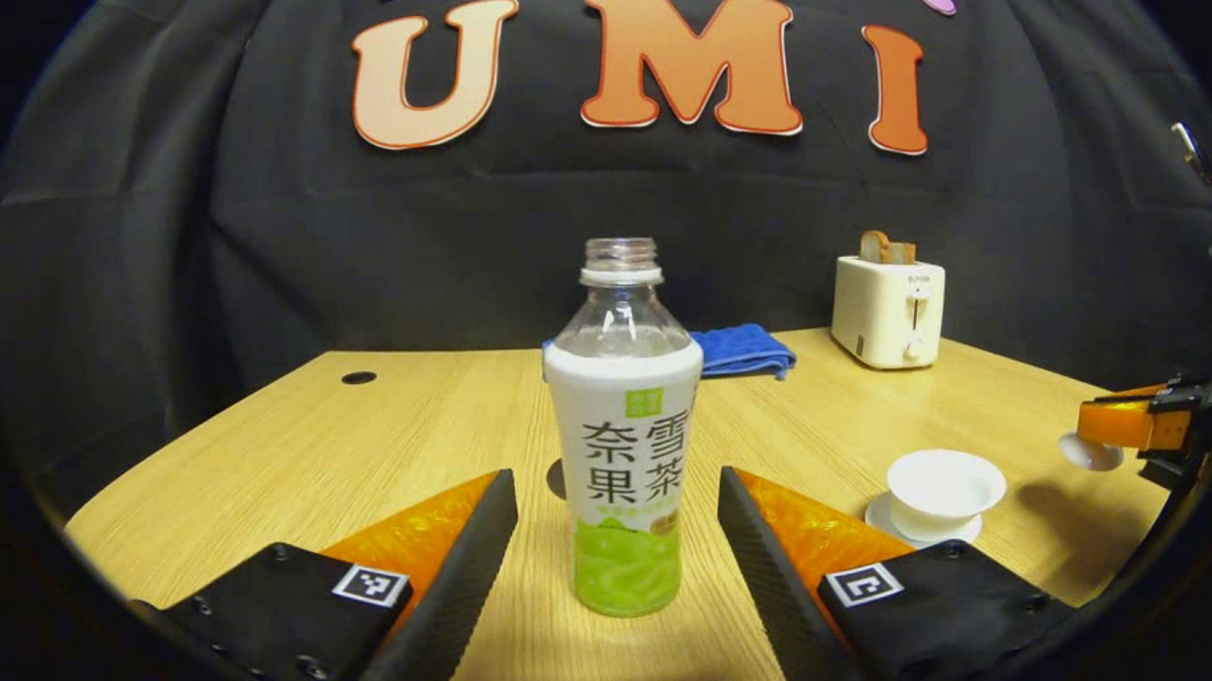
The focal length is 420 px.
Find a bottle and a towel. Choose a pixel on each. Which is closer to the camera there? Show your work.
Bottle: pixel (623, 358), depth ≈ 14.0 cm
Towel: pixel (741, 349), depth ≈ 57.1 cm
Depths: 14.0 < 57.1
Closer: bottle
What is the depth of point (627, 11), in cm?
57.0
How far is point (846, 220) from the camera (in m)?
0.690
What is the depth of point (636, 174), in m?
0.642
